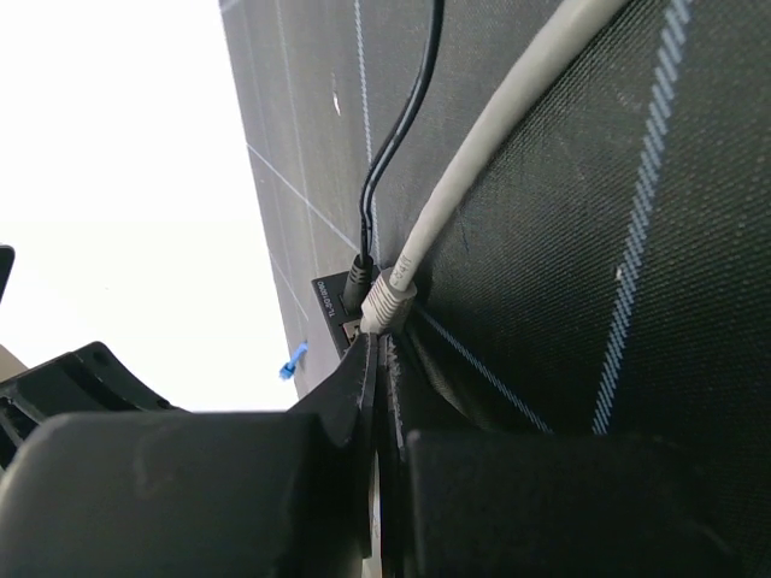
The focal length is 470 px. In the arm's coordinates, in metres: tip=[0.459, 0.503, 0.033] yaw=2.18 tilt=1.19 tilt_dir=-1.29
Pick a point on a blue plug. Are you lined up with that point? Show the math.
Blue plug: pixel (290, 366)
Spot straight below the gripper: (412, 336)
Offset right in the picture: about -0.250 m
Offset up in the picture: about -0.219 m
Picture right, in the arm's axes = (cos(yaw), sin(yaw)) = (cos(2.18), sin(2.18)) = (-0.572, 0.820)
Picture up, in the arm's axes = (-sin(yaw), cos(yaw)) = (-0.820, -0.572)
Move = offset right * picture right + offset up * picture up = -0.250 * (-0.572, 0.820) + (-0.219) * (-0.820, -0.572) = (0.323, -0.080) m
New position = tip + move = (0.459, 0.503) + (0.323, -0.080) = (0.782, 0.423) m
Distance to move = sqrt(0.323^2 + (-0.080)^2) = 0.333 m
Lined up (within 0.02 m)? 0.333 >= 0.02, so no
